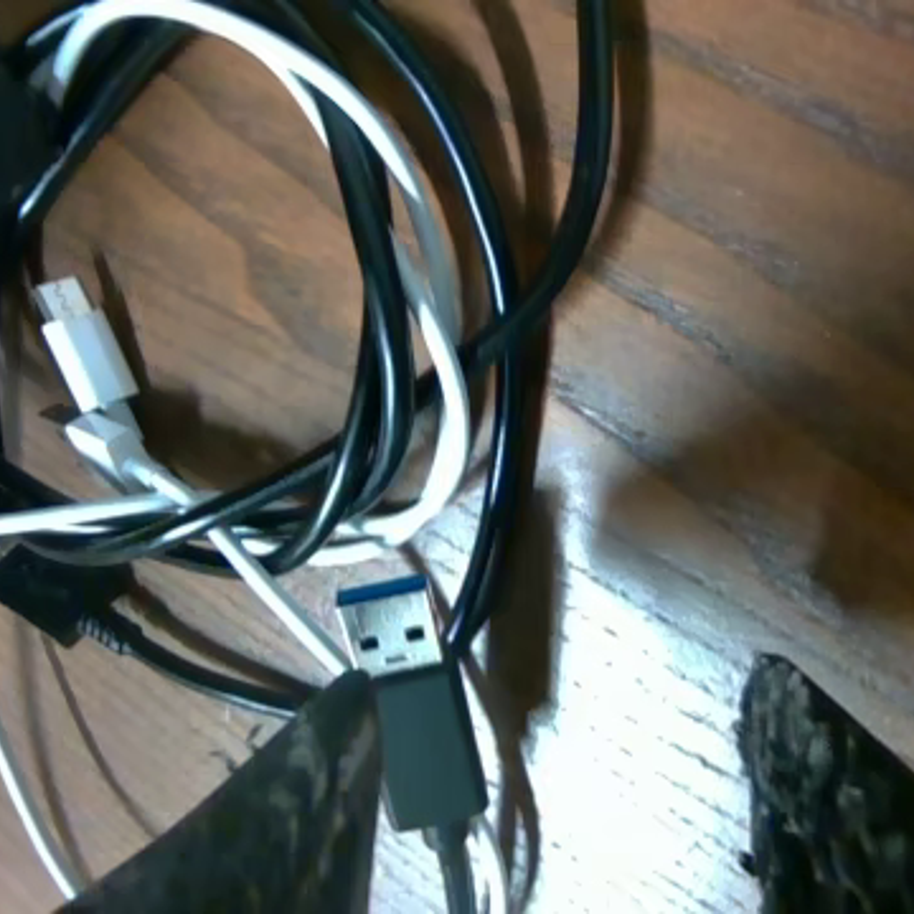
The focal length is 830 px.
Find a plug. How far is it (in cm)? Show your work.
Location: (435, 795)
Edges: (384, 582), (443, 824)
Apparent size = √((443 - 384)² + (824 - 582)²) = 249 px
Actual size ≈ 3.4 cm
Distance from the camera = focal length · actual size / apparent size = 830 · 3.4 / 249 = 11.3 cm
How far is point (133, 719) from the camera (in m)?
0.168
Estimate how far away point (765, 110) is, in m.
0.101
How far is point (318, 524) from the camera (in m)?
0.125
